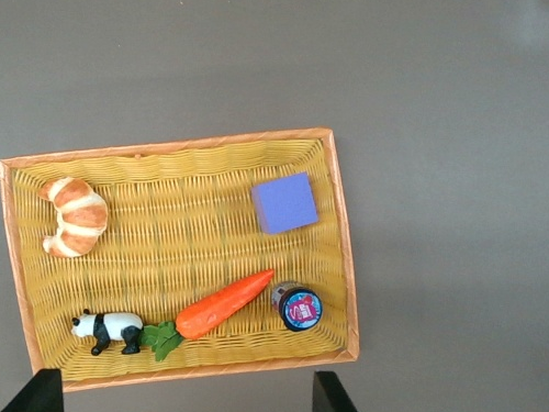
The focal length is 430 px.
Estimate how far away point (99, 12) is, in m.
0.551
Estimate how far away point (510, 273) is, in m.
0.580
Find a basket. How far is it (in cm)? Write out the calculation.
Pixel: (182, 236)
Edge pixels: (15, 276), (349, 241)
Apparent size = √((349 − 15)² + (276 − 241)²) = 336 px
True size ≈ 39.8 cm
Depth = focal length × true size / apparent size = 430 × 39.8 / 336 = 50.9 cm
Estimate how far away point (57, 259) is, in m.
0.554
